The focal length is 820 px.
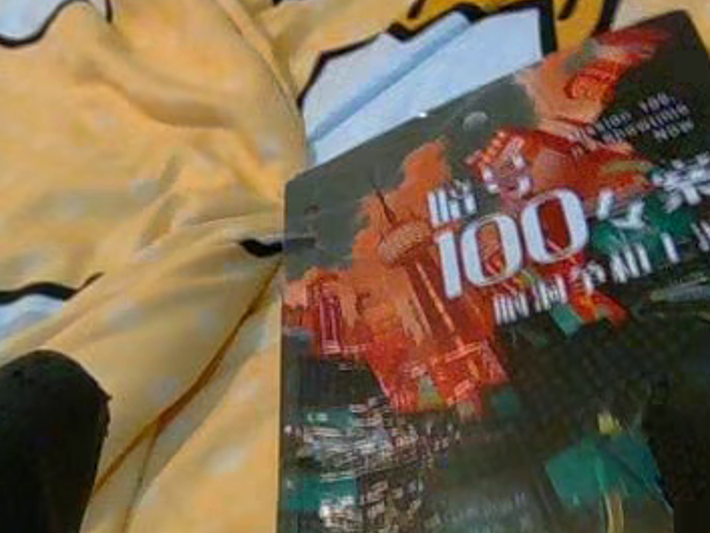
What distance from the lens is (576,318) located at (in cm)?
20.8

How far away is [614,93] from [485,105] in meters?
0.04

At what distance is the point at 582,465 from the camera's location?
18.4 cm

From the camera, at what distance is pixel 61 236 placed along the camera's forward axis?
309 millimetres

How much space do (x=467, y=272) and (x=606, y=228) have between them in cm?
3.9

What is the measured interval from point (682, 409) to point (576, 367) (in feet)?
0.35

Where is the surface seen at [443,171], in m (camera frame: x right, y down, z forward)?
(0.028, -0.029, 0.263)

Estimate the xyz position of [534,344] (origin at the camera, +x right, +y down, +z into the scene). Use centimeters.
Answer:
(4.5, 2.0, 21.0)

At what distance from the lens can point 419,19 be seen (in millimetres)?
330

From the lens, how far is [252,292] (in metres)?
0.27

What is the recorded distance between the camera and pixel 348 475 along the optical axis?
0.696ft

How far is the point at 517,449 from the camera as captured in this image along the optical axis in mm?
194

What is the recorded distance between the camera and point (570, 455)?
0.613ft

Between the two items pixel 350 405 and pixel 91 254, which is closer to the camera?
pixel 350 405

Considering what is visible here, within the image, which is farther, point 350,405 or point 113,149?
point 113,149

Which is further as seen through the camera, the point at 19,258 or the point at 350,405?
the point at 19,258

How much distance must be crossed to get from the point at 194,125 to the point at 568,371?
198 mm

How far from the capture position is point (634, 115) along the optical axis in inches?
9.33

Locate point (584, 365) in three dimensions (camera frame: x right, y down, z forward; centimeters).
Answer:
(5.5, 2.4, 19.9)

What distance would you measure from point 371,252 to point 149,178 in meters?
0.11

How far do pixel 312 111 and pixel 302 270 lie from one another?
84 mm
